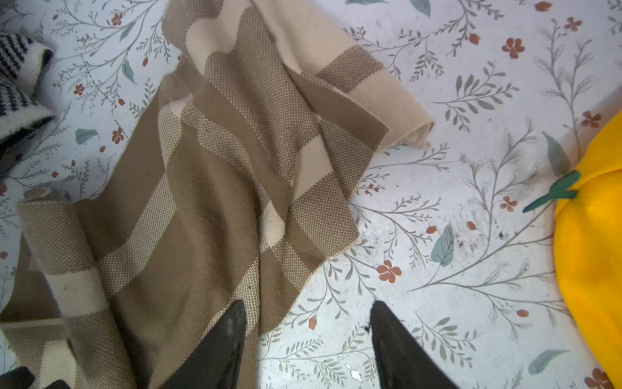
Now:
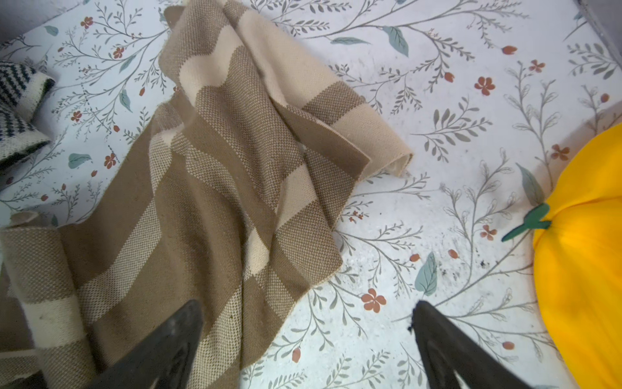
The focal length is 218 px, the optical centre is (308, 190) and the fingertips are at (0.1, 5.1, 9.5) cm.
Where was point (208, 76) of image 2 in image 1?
[216, 41]
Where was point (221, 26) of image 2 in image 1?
out of view
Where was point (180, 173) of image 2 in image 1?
[192, 146]
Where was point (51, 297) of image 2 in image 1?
[73, 269]
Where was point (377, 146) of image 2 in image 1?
[397, 115]
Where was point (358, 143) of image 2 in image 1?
[376, 112]
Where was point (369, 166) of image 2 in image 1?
[388, 136]
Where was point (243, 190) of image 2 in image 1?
[258, 162]
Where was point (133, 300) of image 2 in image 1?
[152, 273]
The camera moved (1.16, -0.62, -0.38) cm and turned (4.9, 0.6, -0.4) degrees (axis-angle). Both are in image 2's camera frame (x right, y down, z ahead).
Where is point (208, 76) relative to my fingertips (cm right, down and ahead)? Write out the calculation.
In image 1: (216, 41)
Lens distortion: small
Without the rotation = (216, 41) rotated by (-4.9, -0.6, 0.4) degrees = (219, 66)
Parallax in x = 219 - 208 = 11 px
Pixels from centre = 219 - 308 = -89 px
Depth = (focal length * move right - pixels from centre * move ahead) / parallax = (218 * 1.16 - (-89) * (-0.38)) / 11 = (252.88 - 33.82) / 11 = 219.06 / 11 = 19.9 cm
Right of the camera: about -9.2 cm
Down from the camera: about -9.8 cm
Offset = (right, down, depth) - fingertips = (-9.2, -9.8, 19.9) - (0.1, 5.1, 9.5) = (-9.3, -14.9, 10.4) cm
Between the fingers? no
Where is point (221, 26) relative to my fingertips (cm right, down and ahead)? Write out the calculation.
In image 1: out of view, so can't triangulate
Estimated depth: about 22.0 cm
Right of the camera: about -8.8 cm
Down from the camera: about -15.5 cm
Offset = (right, down, depth) - fingertips = (-8.8, -15.5, 22.0) - (0.1, 5.1, 9.5) = (-8.9, -20.6, 12.5) cm
Between the fingers? no
